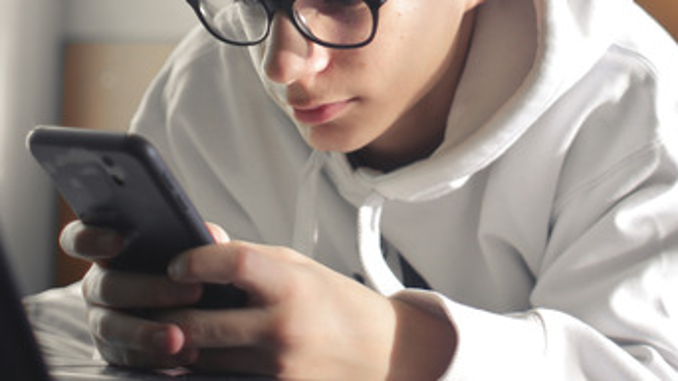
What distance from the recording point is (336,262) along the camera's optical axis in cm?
113

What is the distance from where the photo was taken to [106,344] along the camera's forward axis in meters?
0.69

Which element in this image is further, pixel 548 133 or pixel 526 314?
pixel 548 133

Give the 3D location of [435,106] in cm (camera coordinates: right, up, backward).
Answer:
(10, 8, -107)

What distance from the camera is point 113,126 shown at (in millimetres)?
1392

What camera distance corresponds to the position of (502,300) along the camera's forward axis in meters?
1.07

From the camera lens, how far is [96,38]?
1357 millimetres

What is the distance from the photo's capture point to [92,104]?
1.35 metres

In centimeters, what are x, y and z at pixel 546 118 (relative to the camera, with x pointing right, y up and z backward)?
(19, 7, -99)

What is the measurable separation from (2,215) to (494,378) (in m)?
0.84

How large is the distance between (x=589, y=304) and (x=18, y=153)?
781mm

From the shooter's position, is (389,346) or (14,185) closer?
(389,346)

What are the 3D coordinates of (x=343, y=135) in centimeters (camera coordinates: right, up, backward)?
(0, 5, -92)

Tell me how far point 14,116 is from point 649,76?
794mm

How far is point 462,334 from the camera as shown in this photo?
2.29 ft

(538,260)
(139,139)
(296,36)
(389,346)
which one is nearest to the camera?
(139,139)

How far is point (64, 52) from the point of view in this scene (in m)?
1.35

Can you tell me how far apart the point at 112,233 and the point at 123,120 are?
77 cm

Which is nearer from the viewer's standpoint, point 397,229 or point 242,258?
point 242,258

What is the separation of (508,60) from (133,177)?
0.54m

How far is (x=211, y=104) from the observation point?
1.17 meters

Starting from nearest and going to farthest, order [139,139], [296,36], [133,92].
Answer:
[139,139]
[296,36]
[133,92]

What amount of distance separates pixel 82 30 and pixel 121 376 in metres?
0.80
